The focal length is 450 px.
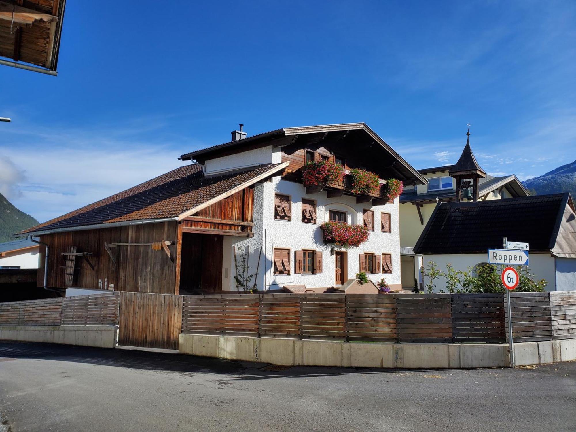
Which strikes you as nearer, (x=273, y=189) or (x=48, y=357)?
(x=48, y=357)

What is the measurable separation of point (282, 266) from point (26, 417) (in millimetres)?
12110

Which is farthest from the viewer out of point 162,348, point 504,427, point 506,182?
point 506,182

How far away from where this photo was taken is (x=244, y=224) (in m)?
17.1

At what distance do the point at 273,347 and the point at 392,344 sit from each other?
8.90 ft

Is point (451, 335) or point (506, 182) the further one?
point (506, 182)

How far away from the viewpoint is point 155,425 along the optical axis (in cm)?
609

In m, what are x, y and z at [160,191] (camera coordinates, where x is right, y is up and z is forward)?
(-5.79, 1.09, 20.25)

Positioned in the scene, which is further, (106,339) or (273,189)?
(273,189)

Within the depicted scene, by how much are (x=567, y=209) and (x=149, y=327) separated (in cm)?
1616

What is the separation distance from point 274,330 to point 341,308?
171 centimetres

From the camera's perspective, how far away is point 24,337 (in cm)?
1759

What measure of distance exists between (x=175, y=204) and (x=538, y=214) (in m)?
13.9

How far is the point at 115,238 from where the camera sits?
1694 cm

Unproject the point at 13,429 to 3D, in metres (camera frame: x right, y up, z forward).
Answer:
(-3.81, -2.97, 6.21)

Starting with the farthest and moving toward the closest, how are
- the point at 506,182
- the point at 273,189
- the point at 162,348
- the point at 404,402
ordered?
1. the point at 506,182
2. the point at 273,189
3. the point at 162,348
4. the point at 404,402

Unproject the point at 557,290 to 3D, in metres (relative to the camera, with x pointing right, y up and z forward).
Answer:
(9.31, -2.58, 15.44)

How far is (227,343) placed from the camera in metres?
10.9

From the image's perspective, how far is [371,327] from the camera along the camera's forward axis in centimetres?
972

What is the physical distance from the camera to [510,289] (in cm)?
935

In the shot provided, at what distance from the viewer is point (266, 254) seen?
57.6 ft

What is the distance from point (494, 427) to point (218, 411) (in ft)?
12.7

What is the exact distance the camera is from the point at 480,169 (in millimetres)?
24000
